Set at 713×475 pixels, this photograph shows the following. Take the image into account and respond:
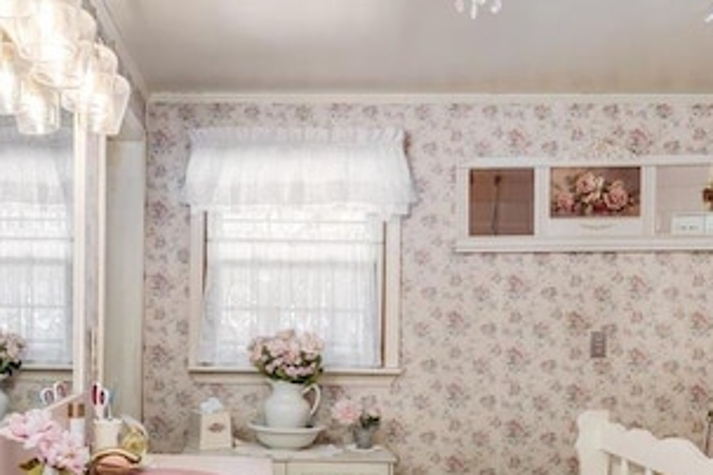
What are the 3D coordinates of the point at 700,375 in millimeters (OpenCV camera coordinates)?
(1526, 633, 3816)

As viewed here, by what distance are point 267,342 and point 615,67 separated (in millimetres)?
1812

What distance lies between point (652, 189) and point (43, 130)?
2903 mm

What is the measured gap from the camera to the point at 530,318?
12.3ft

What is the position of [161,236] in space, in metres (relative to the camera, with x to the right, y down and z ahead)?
(-0.91, -0.01, 3.54)

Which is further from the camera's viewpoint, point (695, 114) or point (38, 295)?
point (695, 114)

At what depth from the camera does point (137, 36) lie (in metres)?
2.81

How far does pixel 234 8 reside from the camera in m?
2.57

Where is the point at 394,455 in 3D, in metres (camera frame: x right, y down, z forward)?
(0.16, 0.98, 3.56)

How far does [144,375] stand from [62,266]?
153 centimetres

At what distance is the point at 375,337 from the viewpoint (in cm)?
365

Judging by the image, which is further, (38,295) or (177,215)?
(177,215)

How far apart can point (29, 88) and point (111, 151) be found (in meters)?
1.62

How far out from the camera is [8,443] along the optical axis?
5.53 ft

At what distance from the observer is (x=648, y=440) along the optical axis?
8.16 ft

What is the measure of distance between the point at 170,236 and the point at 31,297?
1712mm

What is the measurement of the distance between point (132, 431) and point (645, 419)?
2.49 m

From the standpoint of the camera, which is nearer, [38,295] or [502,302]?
[38,295]

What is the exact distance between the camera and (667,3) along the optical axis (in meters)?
2.71

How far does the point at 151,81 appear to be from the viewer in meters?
3.42

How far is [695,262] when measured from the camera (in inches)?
152
